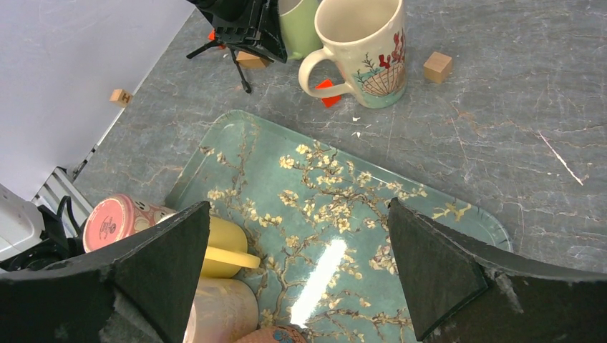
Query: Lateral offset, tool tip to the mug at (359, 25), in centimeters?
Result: Maybe 7.1 cm to the right.
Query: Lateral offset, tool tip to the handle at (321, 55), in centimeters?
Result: Maybe 2.3 cm to the right.
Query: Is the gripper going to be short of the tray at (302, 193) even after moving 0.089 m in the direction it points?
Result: yes
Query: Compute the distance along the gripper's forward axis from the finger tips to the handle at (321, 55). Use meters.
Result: 0.226 m ahead.
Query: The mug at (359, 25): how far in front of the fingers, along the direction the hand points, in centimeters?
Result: The mug at (359, 25): 29.0 cm.
